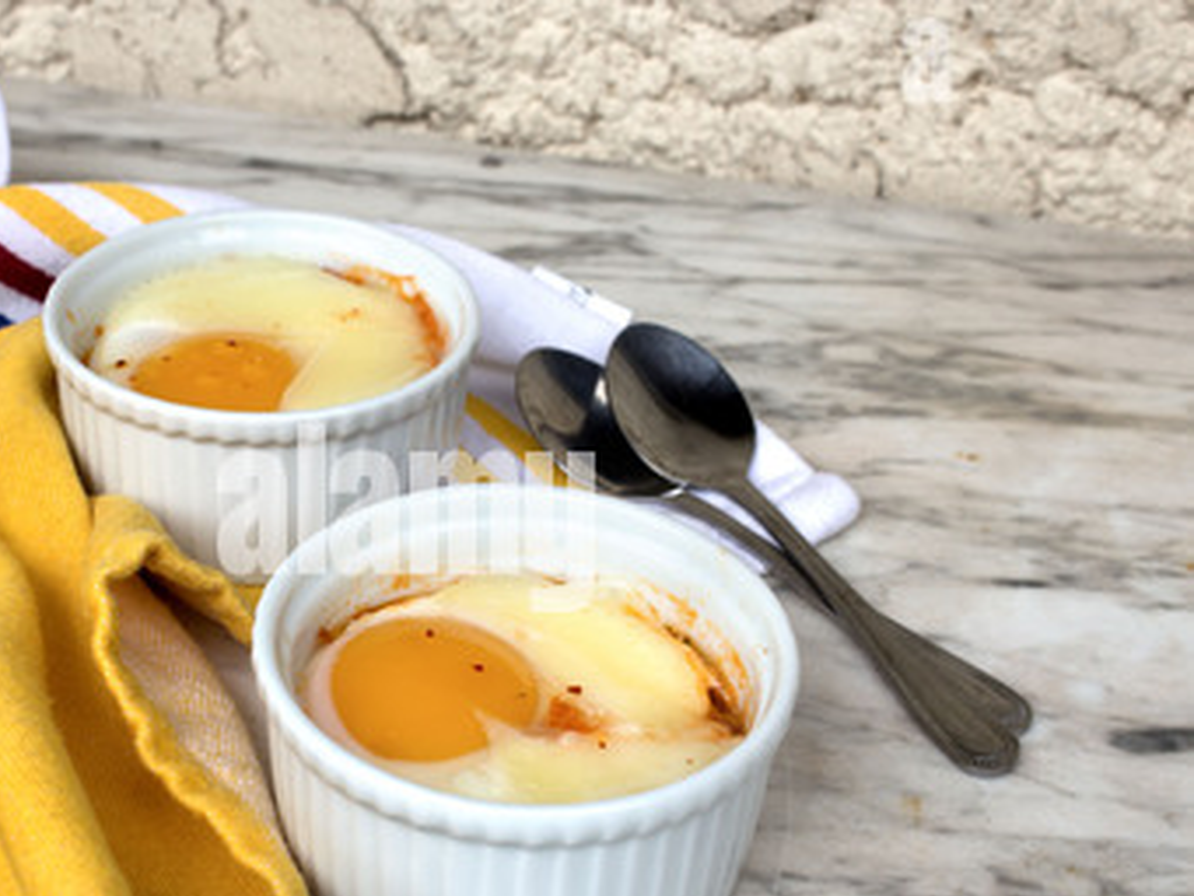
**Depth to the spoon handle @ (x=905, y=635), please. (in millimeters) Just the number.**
506

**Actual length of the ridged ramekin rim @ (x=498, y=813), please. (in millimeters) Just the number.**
83

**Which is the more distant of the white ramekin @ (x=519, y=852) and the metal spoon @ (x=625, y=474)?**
metal spoon

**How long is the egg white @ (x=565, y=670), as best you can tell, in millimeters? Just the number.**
74

